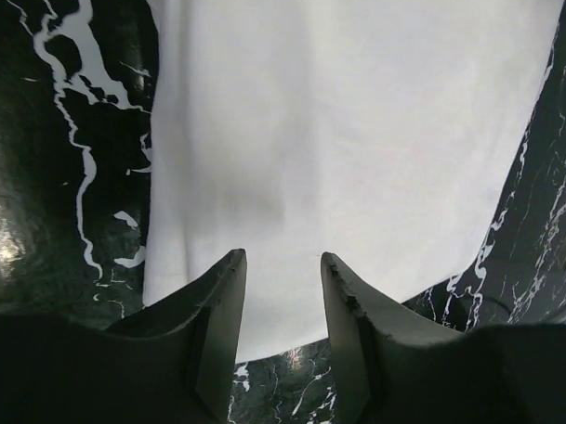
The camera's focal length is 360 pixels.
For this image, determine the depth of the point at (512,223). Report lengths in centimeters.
35.6 cm
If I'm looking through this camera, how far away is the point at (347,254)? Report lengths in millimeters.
220 mm
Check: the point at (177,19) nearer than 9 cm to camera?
nope
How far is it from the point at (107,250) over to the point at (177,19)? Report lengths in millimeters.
102 mm
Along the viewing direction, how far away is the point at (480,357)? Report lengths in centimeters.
3.4 cm
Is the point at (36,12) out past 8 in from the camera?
nope
